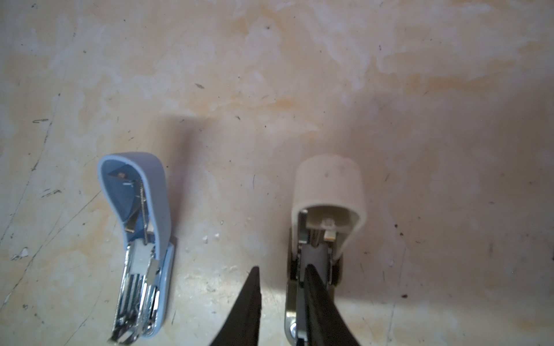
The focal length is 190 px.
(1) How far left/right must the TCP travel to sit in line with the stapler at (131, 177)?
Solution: left 7.8 cm
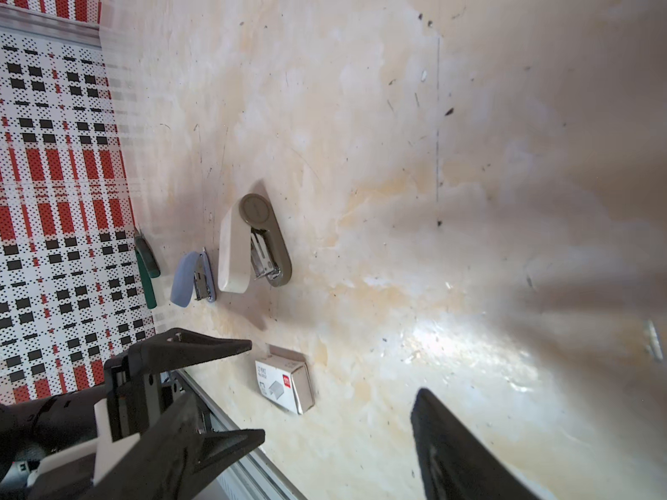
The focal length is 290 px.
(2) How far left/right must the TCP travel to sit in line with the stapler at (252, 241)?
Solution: left 3.3 cm
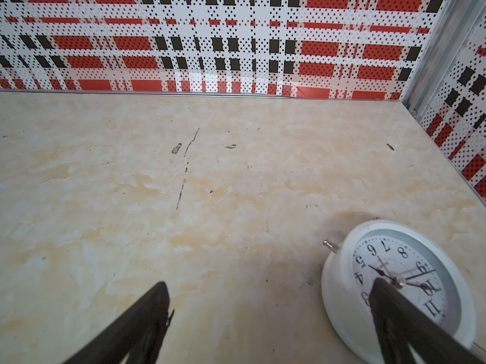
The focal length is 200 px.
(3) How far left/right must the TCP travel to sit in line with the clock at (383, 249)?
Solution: right 8.8 cm
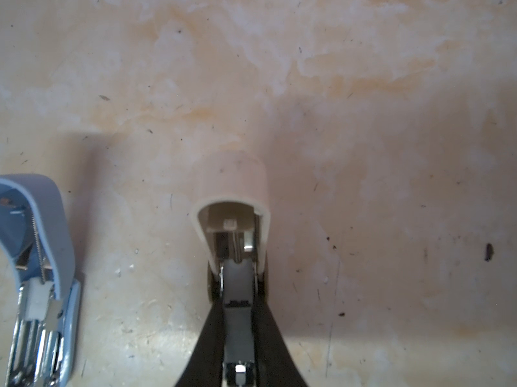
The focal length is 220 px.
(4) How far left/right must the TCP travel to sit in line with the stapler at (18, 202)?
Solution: left 9.6 cm
